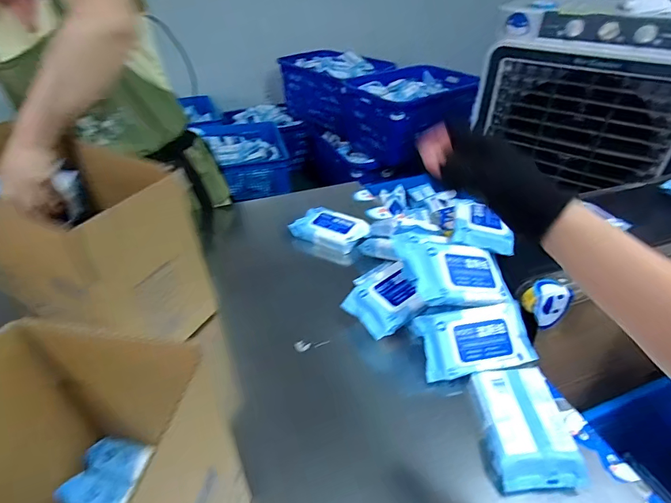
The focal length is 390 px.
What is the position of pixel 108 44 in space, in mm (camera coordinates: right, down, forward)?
(-381, -347, 648)

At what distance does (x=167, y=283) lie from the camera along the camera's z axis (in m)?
0.584

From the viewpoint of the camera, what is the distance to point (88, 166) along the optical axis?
2.258 feet

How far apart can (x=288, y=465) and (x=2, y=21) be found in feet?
3.165

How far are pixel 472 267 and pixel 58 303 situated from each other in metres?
0.668

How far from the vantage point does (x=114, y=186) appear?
704 mm

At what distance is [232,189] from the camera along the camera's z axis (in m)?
2.040

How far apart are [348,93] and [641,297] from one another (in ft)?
8.006

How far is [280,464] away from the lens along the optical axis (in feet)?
1.902

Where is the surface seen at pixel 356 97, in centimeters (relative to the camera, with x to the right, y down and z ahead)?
(12.9, -95.9, 240.2)

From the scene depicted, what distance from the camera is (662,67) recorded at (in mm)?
1189

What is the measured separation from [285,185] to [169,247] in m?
1.680

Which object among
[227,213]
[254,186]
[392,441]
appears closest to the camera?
[392,441]

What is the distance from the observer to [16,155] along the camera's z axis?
0.600 m

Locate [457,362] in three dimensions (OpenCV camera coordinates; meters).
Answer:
(0.193, 0.175, 0.611)

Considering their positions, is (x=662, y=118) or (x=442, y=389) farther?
(x=662, y=118)

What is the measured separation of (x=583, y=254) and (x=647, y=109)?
52.13 inches

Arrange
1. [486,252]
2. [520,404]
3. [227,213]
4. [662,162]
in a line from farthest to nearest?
[662,162]
[227,213]
[486,252]
[520,404]

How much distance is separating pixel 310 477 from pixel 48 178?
63.9cm

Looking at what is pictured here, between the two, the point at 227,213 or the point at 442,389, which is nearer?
the point at 442,389

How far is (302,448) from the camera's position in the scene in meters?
0.605

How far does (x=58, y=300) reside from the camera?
0.606 meters
